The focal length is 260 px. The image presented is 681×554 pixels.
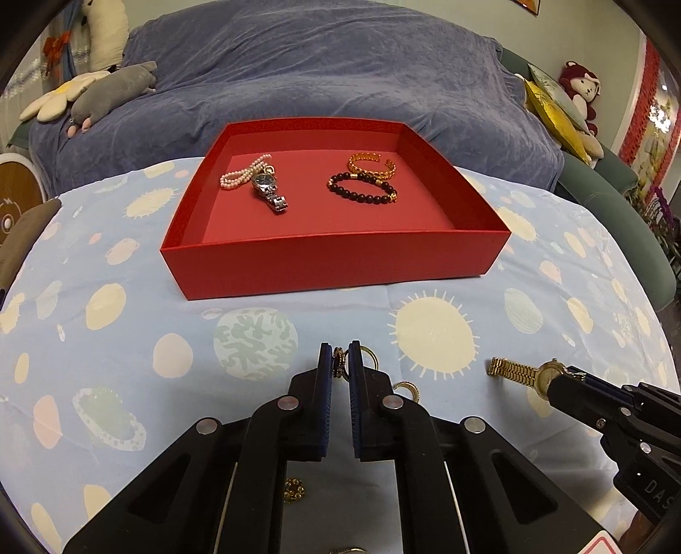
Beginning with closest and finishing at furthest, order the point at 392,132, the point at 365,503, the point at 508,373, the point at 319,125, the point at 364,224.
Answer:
the point at 365,503 → the point at 508,373 → the point at 364,224 → the point at 319,125 → the point at 392,132

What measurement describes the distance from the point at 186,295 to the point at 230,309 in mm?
34

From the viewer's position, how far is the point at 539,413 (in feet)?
0.442

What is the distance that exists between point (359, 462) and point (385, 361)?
6.3 centimetres

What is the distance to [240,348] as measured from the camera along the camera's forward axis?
147 mm

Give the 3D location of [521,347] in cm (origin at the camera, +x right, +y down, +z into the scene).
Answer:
(14.1, 4.8, 16.9)

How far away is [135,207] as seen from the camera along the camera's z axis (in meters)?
0.223

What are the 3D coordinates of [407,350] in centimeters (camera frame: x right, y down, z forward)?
(4.2, 4.1, 16.0)

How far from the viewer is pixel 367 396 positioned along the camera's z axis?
0.083 metres

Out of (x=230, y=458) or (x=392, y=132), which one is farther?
(x=392, y=132)

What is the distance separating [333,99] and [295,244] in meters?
0.686

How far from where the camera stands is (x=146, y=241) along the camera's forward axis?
7.56 inches

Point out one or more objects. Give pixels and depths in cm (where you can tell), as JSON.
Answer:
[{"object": "blue-covered sofa", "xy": [341, 64], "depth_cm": 77.0}, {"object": "gold bangle", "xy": [373, 164]}, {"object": "dark bead bracelet", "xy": [362, 192]}, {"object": "silver watch", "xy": [268, 192], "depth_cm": 23.1}, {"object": "pearl bracelet", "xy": [243, 173]}, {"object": "red tray", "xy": [332, 264], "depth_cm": 16.2}]

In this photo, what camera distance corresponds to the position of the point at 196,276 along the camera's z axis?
14.6 cm

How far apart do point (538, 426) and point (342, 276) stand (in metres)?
0.180

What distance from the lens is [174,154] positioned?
0.601 meters

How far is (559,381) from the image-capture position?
0.310 ft
